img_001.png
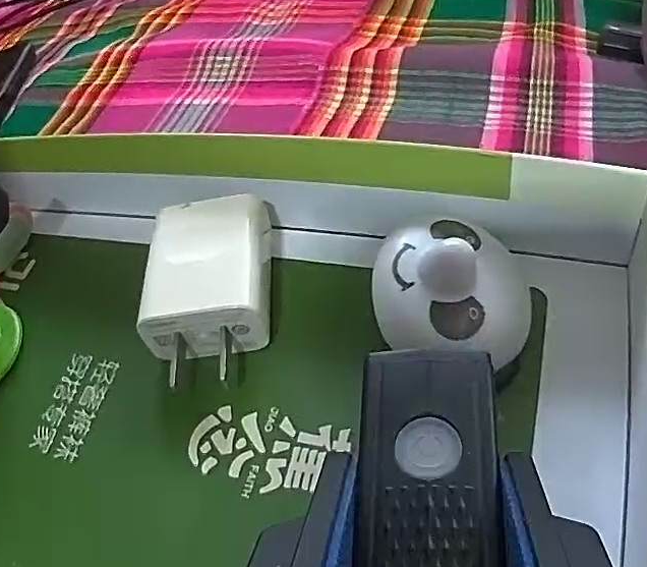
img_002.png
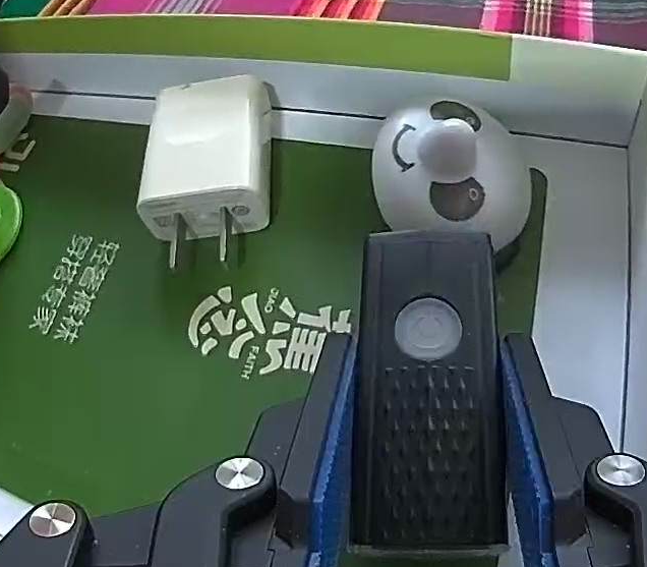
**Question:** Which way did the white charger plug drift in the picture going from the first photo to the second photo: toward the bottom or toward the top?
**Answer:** toward the top

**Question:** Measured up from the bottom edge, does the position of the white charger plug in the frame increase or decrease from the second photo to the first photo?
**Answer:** decrease

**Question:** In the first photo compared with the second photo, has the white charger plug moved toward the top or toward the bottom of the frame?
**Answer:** toward the bottom

